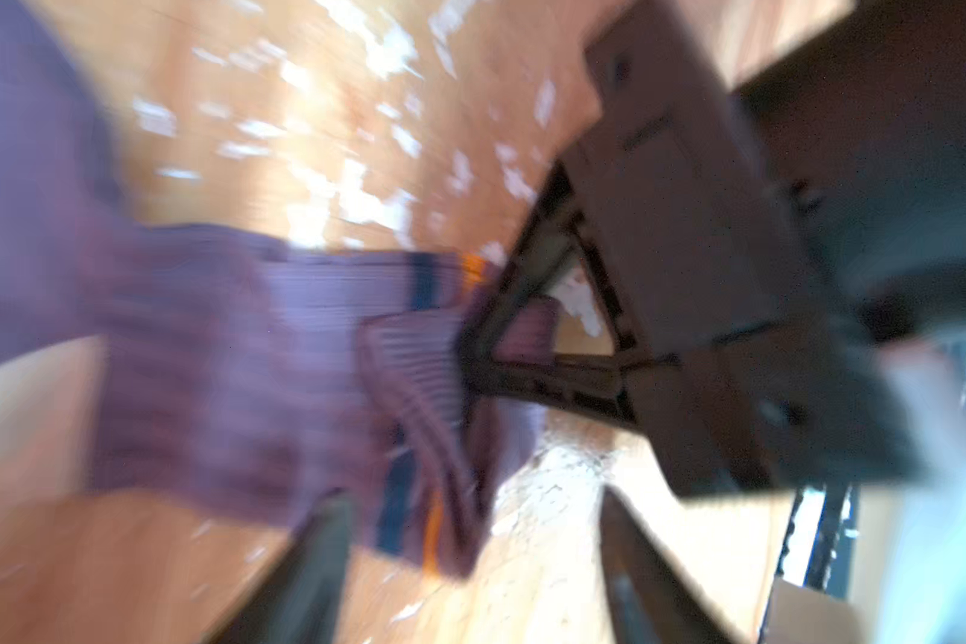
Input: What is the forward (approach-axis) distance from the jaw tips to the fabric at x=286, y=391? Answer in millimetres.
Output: Approx. 52 millimetres
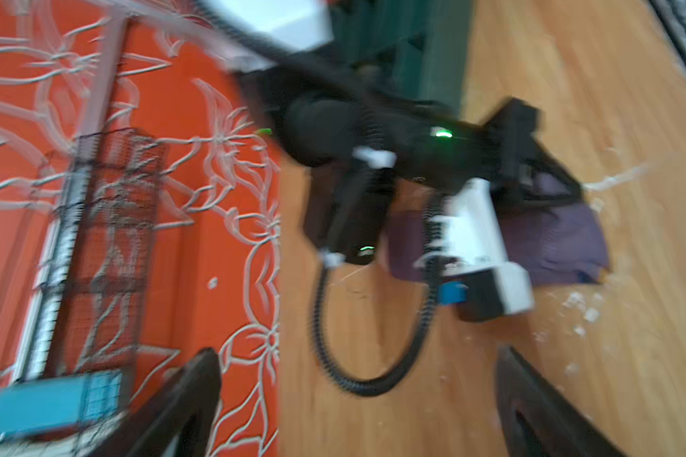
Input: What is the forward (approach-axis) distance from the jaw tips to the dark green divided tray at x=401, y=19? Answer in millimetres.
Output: Approx. 405 millimetres
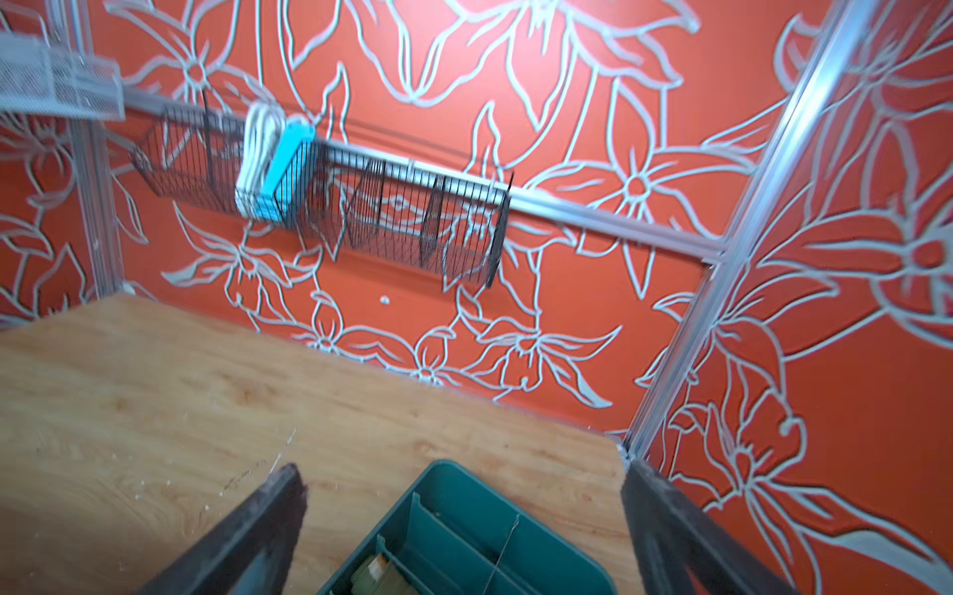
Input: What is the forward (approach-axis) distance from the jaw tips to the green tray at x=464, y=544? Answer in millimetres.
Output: Approx. 144 millimetres
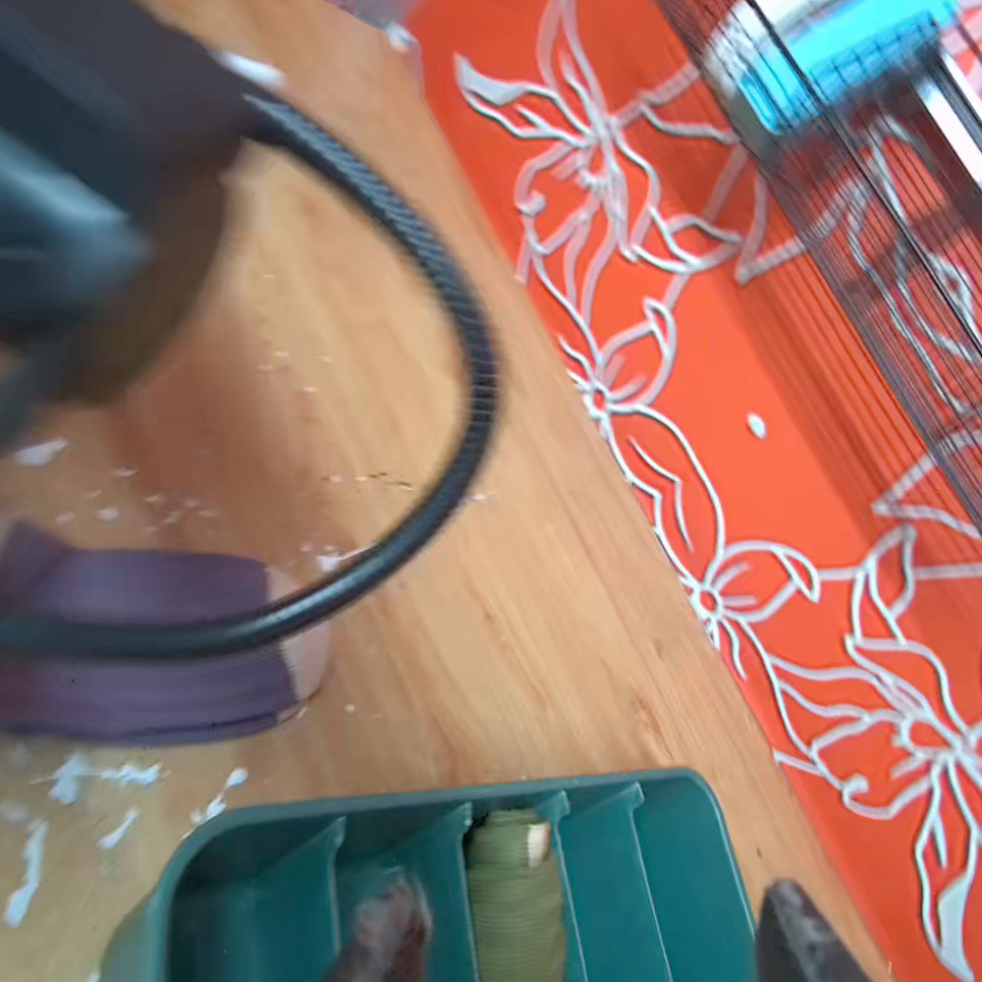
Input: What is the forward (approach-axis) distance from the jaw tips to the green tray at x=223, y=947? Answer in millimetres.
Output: Approx. 113 millimetres
